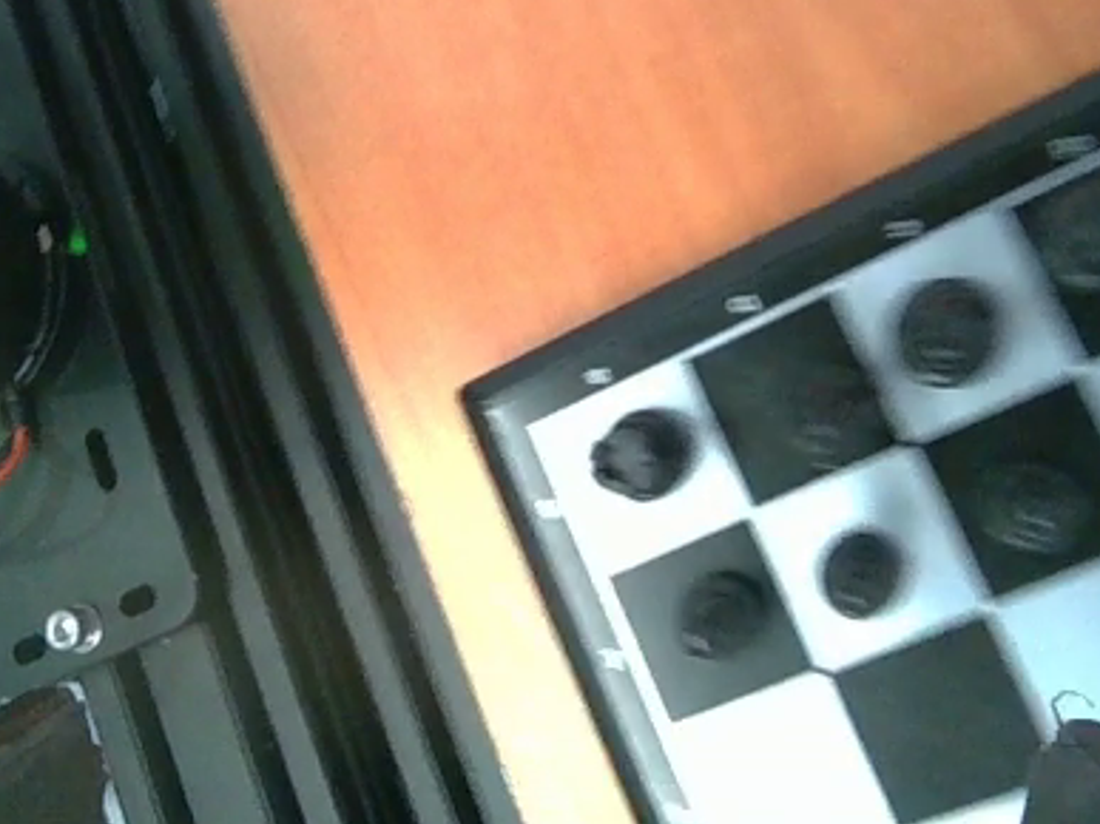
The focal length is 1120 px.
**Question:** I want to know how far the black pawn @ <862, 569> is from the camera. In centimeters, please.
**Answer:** Roughly 20.1 cm from the viewpoint.

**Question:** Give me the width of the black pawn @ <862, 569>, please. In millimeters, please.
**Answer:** roughly 14 mm

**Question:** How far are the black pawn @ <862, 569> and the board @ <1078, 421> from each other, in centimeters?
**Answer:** Somewhere around 4.5 cm.

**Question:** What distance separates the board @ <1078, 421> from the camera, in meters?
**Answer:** The depth is 0.192 m.

